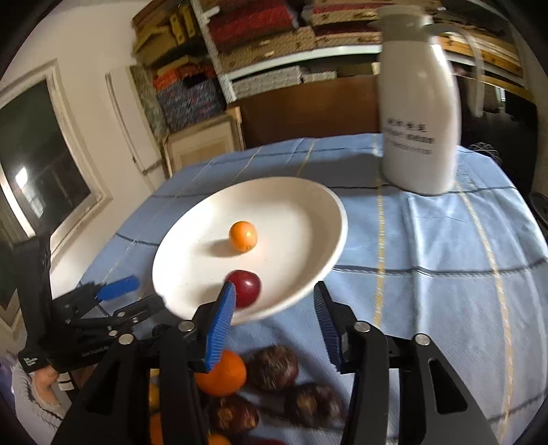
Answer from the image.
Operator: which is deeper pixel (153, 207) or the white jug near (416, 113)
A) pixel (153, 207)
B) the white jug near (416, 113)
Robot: A) pixel (153, 207)
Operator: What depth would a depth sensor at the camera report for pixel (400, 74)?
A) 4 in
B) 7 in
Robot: B) 7 in
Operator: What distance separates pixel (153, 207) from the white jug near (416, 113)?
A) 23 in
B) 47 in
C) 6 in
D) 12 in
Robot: A) 23 in
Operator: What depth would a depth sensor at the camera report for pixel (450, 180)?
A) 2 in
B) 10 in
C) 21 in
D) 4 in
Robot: B) 10 in
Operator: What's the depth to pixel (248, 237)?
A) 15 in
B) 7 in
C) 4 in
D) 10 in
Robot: D) 10 in
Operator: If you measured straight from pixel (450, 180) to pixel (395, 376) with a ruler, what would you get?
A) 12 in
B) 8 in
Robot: A) 12 in
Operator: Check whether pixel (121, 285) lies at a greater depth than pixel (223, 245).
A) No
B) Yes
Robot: A) No
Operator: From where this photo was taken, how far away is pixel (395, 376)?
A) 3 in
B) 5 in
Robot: B) 5 in
